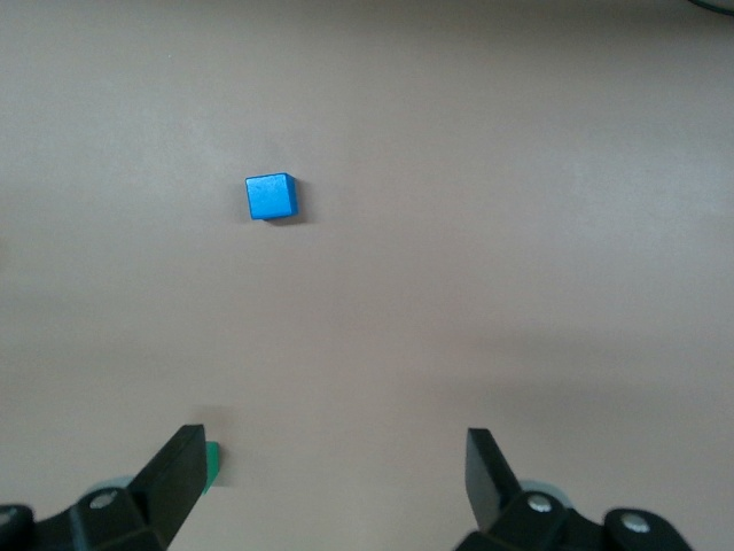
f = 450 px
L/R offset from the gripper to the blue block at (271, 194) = Left: 4.0 inches.
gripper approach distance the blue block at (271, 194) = 14.8 inches.
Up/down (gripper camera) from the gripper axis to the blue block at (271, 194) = Up.
